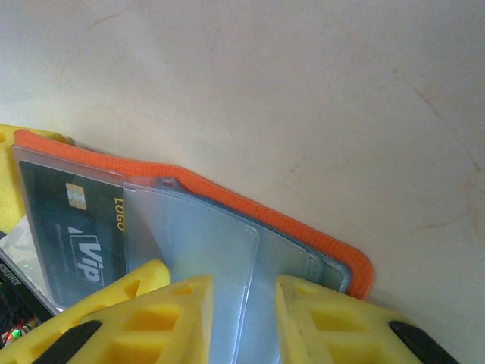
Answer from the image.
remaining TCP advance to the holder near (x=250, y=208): 1.2 cm
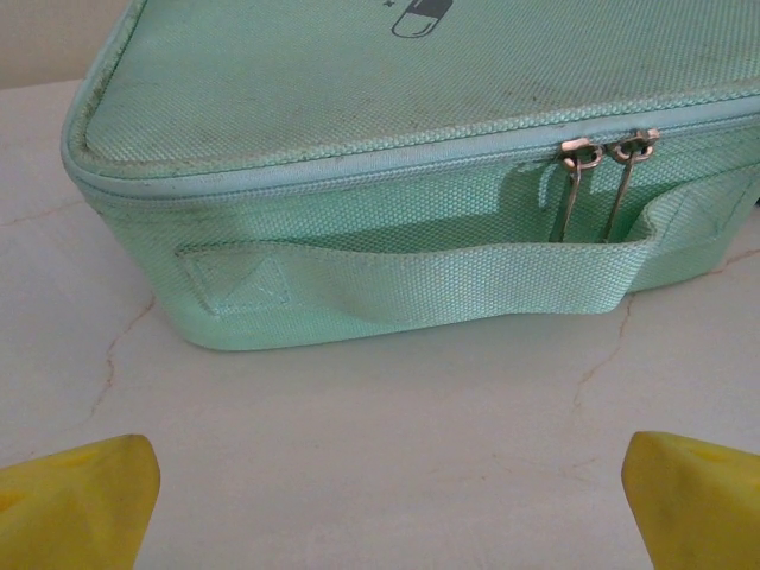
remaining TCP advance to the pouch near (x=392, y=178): 5.8 cm
